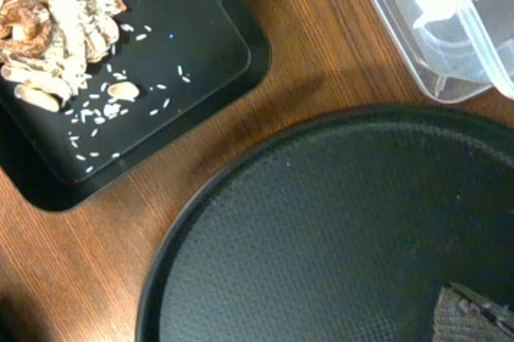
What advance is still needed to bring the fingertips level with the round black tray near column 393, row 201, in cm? About 22.0 centimeters.
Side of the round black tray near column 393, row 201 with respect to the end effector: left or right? For the round black tray near column 393, row 201, it's right.
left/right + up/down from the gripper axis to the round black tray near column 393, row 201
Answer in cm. It's 13.4 centimeters to the right and 11.5 centimeters down.
